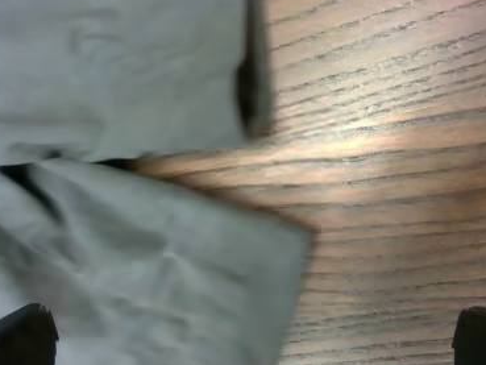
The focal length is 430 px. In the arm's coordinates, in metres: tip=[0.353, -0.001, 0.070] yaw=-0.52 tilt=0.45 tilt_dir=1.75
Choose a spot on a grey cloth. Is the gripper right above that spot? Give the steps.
Grey cloth: pixel (40, 50)
Going straight down, the gripper lands at: (313, 243)
Gap right in the picture ≈ -0.133 m
Gap up in the picture ≈ 0.082 m
Picture right, in the arm's axes = (cos(yaw), sin(yaw)) = (cos(-0.52), sin(-0.52)) = (0.868, -0.497)
Picture up, in the arm's axes = (-sin(yaw), cos(yaw)) = (0.497, 0.868)
Move = gap right × picture right + gap up × picture up = -0.133 × (0.868, -0.497) + 0.082 × (0.497, 0.868) = (-0.075, 0.137) m
Goal = tip + move = (0.353, -0.001) + (-0.075, 0.137) = (0.278, 0.136) m
Length of the move = √((-0.075)² + 0.137²) = 0.156 m
Lined up (within 0.02 m)? 0.156 ≥ 0.02, so no
